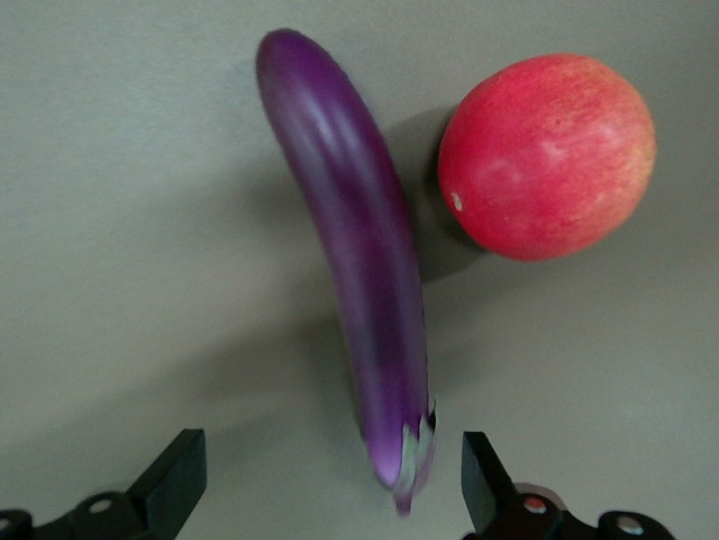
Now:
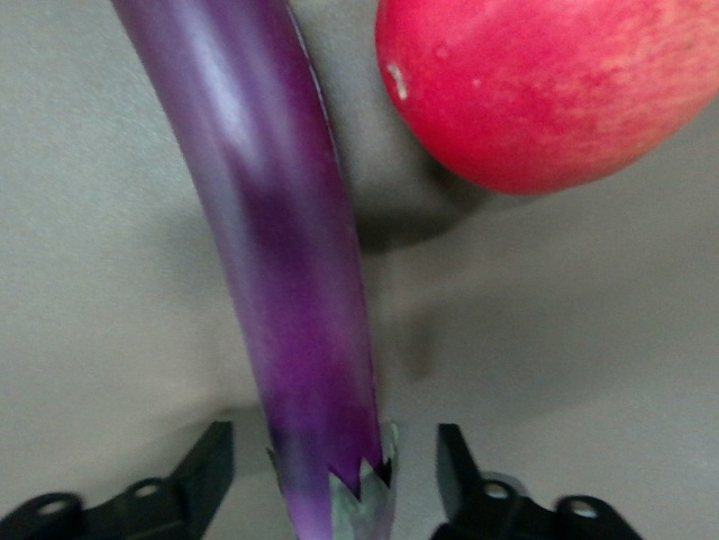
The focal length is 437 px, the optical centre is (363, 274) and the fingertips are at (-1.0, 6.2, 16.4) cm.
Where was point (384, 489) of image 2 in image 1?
[431, 435]
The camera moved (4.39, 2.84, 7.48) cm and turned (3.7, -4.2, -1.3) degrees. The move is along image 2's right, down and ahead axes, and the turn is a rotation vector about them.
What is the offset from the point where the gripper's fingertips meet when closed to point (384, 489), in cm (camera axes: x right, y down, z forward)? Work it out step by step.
Match in image 1: (431, 435)
Lens distortion: small
With the camera's turn undone = (431, 435) rotated by (-3.7, 4.2, 1.3) degrees = (462, 472)
Disparity in x = 462 - 384 = 78 px
Pixels from centre = 462 - 363 = 99 px
Depth = (focal length · move right - pixels from centre · move ahead) / disparity = (437 · 4.39 - 99 · 7.48) / 78 = (1918.43 - 740.52) / 78 = 1177.91 / 78 = 15.1 cm
Right of the camera = (x - centre x) · depth / focal length = (384 - 363) · 15.1 / 437 = 0.7 cm
Down from the camera = (y - centre y) · depth / focal length = (489 - 274) · 15.1 / 437 = 7.4 cm
Offset = (right, down, depth) - fingertips = (0.7, 7.4, 15.1) - (-1.0, 6.2, 16.4) = (1.7, 1.2, -1.3) cm
If I closed now, would that point be between the fingertips? maybe
